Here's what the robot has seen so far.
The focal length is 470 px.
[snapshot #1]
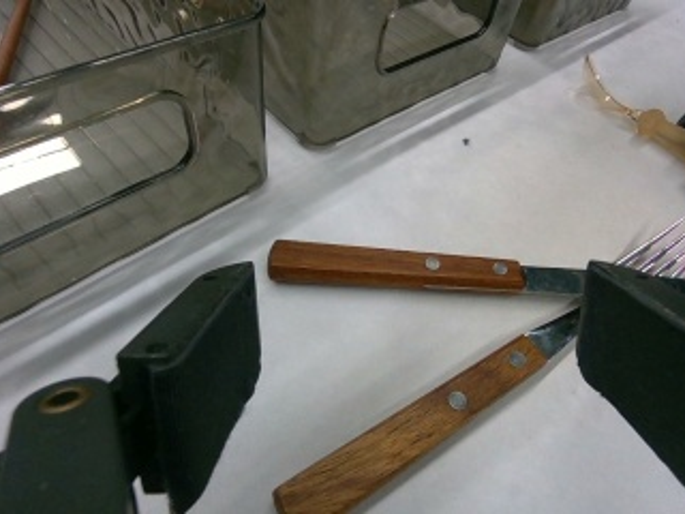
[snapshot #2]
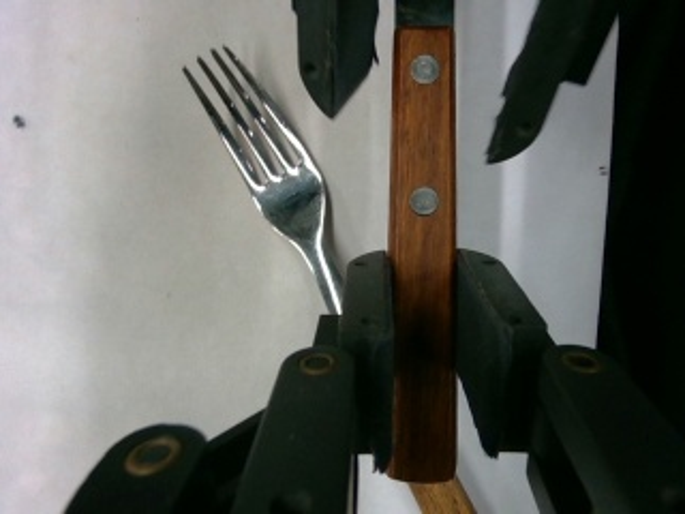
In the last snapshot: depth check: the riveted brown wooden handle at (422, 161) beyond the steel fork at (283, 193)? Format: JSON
{"value": false}
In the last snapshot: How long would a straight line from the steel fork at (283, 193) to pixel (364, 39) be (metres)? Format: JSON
{"value_m": 0.063}
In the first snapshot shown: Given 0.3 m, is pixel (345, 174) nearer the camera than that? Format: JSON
{"value": true}
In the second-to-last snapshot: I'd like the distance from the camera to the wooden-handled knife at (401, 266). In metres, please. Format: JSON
{"value_m": 0.177}
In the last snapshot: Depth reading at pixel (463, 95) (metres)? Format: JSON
{"value_m": 0.148}
